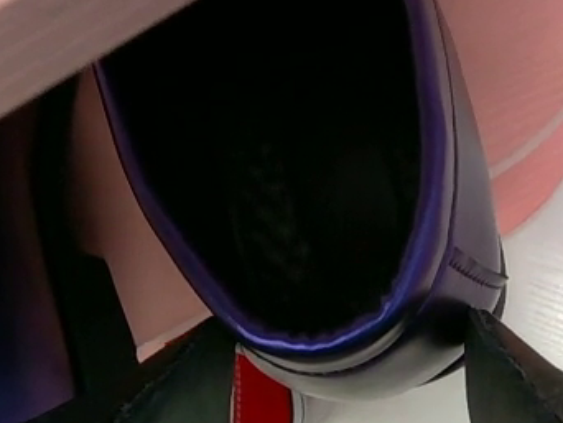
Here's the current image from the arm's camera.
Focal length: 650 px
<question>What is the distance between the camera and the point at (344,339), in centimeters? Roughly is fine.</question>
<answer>12cm</answer>
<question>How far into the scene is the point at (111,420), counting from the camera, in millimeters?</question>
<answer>89mm</answer>
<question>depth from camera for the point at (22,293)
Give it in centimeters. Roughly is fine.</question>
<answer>19cm</answer>
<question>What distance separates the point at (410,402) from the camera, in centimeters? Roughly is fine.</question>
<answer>39cm</answer>
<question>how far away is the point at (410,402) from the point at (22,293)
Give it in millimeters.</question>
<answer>269mm</answer>
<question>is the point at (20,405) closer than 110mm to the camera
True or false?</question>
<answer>false</answer>
